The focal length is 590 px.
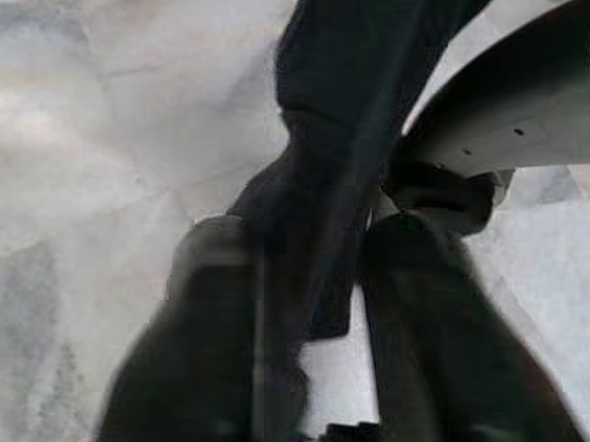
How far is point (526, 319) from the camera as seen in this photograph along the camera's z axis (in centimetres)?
86.2

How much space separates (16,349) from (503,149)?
1.945ft

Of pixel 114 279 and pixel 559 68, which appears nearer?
pixel 559 68

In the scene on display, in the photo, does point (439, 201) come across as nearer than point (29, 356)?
Yes

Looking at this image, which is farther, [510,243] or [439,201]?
[510,243]

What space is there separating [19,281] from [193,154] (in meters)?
0.277

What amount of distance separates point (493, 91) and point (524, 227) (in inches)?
24.18

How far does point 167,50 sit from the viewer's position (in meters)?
0.831

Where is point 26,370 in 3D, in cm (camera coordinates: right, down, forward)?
(-31.9, 17.8, 67.4)

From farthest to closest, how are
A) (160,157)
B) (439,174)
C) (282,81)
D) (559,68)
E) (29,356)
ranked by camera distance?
1. (160,157)
2. (29,356)
3. (439,174)
4. (559,68)
5. (282,81)

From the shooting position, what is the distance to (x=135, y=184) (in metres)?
0.765

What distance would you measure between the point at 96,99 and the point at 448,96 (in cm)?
56.0

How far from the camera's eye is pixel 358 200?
4.24 inches

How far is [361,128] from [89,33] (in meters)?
0.806

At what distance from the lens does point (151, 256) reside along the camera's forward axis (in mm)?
744

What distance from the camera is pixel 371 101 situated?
4.43 inches

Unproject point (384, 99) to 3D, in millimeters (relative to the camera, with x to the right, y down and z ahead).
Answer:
(17, -24, 113)

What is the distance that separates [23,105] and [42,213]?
156 millimetres

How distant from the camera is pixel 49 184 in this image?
2.424 ft

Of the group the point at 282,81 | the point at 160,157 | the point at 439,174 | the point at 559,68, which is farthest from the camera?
the point at 160,157

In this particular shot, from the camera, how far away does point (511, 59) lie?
329mm

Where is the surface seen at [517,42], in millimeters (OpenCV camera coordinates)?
(125, -101, 328)

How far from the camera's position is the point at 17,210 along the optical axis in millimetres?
721
